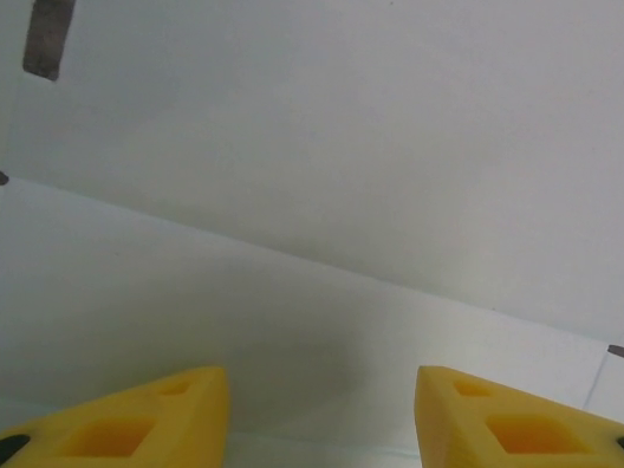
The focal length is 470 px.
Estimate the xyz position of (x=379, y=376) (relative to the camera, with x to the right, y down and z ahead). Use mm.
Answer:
(16, 33, 109)

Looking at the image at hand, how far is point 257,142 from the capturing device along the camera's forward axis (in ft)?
0.29

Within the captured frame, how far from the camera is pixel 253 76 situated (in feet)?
0.28

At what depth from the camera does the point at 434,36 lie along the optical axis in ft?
0.29

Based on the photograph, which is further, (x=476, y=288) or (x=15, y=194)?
(x=476, y=288)

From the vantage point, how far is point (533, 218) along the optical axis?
0.11 m

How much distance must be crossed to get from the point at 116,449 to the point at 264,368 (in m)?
0.04

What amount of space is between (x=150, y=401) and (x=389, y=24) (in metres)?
0.08

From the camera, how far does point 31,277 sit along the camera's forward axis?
86 millimetres

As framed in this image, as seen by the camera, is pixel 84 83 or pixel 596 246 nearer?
pixel 84 83

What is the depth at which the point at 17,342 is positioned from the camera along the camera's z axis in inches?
3.41

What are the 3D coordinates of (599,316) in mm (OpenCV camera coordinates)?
(76, 22, 122)

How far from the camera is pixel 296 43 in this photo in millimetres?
84

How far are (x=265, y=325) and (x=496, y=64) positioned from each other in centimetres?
7.3

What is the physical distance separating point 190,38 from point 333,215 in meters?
0.04

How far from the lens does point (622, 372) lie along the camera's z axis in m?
0.13

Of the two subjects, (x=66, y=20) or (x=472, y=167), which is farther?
(x=472, y=167)

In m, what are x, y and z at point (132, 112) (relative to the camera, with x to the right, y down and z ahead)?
(-0.032, -0.022, 0.083)

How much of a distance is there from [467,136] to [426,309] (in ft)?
0.13

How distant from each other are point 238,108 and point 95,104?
0.082 ft

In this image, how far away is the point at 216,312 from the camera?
9.6cm
